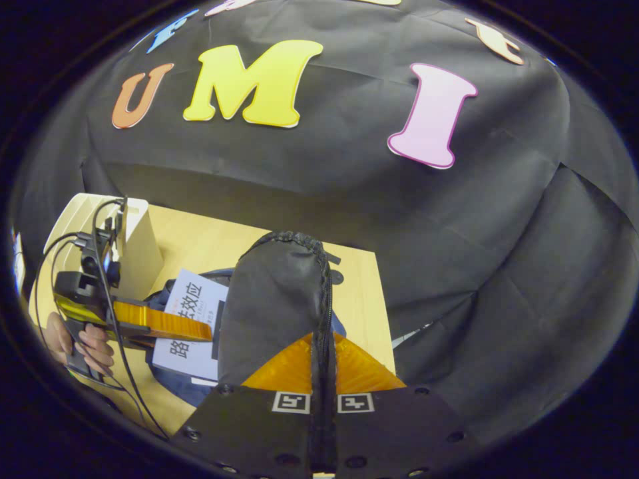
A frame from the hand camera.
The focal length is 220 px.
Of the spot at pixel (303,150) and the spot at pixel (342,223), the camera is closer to the spot at pixel (303,150).
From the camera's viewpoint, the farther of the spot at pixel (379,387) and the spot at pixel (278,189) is the spot at pixel (278,189).
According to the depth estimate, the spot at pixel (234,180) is 57.9cm from the camera.
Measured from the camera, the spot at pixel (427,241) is 61.8cm away.
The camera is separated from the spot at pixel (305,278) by 16.5cm.
